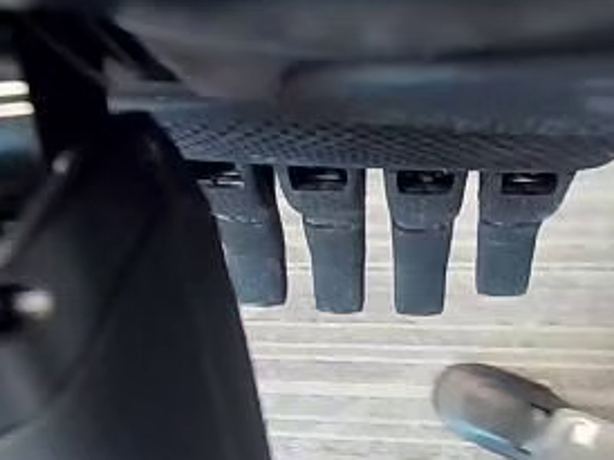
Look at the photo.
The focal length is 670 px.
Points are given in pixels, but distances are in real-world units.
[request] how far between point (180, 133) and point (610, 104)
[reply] 5.0 centimeters
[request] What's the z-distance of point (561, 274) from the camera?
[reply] 61.7 centimeters
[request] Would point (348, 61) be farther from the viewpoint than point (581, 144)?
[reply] no
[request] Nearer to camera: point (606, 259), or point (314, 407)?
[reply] point (606, 259)
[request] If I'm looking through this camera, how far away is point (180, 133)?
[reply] 8.5 centimeters
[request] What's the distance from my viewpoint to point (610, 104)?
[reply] 6.7 centimeters
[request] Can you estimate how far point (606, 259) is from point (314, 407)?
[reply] 33.0 centimeters
